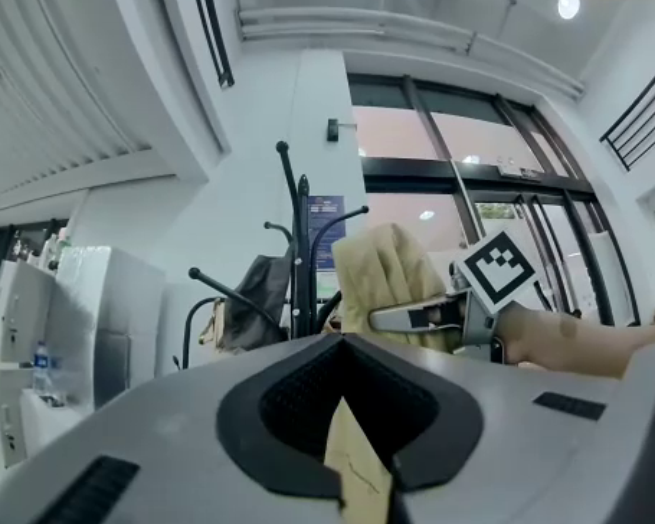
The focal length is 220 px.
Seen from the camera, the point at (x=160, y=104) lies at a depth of 0.74 meters.
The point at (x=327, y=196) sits 1.26 meters from the camera.
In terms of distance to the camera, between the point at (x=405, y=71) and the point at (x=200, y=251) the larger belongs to the point at (x=405, y=71).
